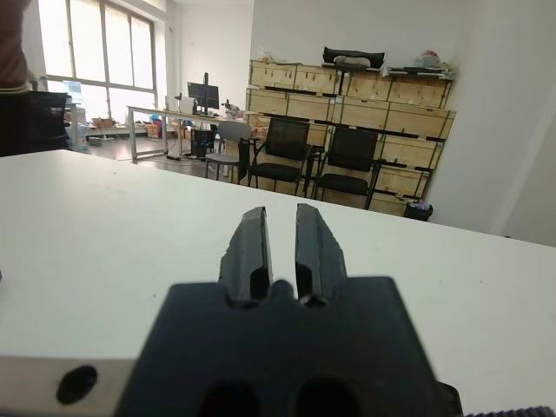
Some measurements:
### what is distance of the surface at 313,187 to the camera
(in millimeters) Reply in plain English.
Along the camera's viewing axis, the surface at 313,187 is 2674mm out.

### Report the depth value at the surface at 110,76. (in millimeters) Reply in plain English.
Relative to the camera, the surface at 110,76 sits at a depth of 3954mm.

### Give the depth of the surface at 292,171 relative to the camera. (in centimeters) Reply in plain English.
The surface at 292,171 lies at roughly 250.7cm from the camera.

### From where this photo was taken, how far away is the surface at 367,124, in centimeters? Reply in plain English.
The surface at 367,124 sits 249.5cm from the camera.

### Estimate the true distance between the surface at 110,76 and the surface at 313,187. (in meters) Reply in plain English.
The distance separating the surface at 110,76 and the surface at 313,187 is roughly 3.780m.

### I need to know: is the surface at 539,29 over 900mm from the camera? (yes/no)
yes

